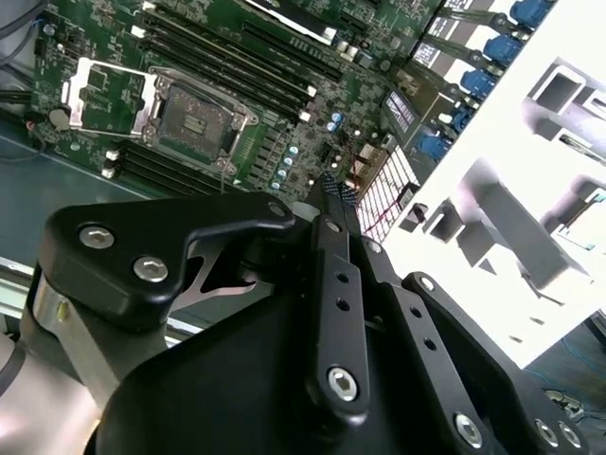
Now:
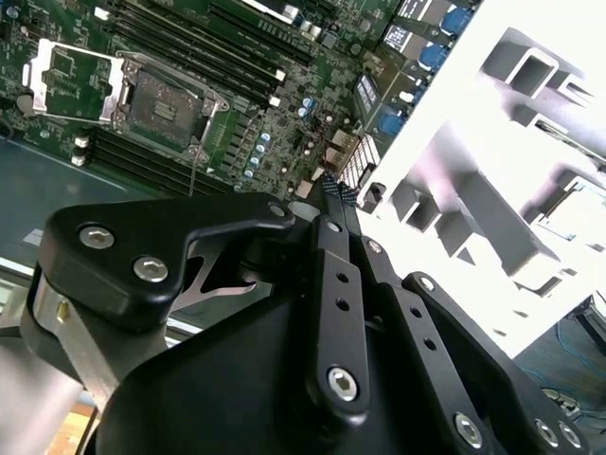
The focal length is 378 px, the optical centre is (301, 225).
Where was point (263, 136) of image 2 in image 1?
[292, 149]
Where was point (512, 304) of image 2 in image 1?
[529, 312]
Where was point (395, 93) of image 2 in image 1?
[434, 115]
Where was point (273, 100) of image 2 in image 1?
[303, 114]
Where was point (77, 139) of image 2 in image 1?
[108, 152]
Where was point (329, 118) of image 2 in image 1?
[357, 132]
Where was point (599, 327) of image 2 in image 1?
[604, 328]
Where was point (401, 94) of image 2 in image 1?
[441, 115]
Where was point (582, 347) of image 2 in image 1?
[587, 349]
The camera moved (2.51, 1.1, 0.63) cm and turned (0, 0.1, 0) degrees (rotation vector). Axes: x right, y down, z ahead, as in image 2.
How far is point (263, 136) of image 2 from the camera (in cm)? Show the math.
Match in image 1: (292, 149)
Lens distortion: small
Without the rotation = (292, 149) rotated by (0, -0.1, 0) degrees = (291, 149)
Disparity in x = 291 − 263 = 28 px
Pixels from centre = 291 − 301 = -10 px
Depth = (focal length × move right − pixels from centre × move ahead) / disparity = (378 × 2.51 − (-10) × 0.63) / 28 = (948.78 − (-6.3)) / 28 = 955.08 / 28 = 34.1 cm
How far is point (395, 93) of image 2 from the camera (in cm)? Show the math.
Match in image 1: (434, 115)
Lens distortion: small
Without the rotation = (434, 115) rotated by (0, -0.1, 0) degrees = (433, 115)
Disparity in x = 433 − 395 = 38 px
Pixels from centre = 433 − 301 = 132 px
Depth = (focal length × move right − pixels from centre × move ahead) / disparity = (378 × 2.51 − 132 × 0.63) / 38 = (948.78 − 83.16) / 38 = 865.62 / 38 = 22.8 cm
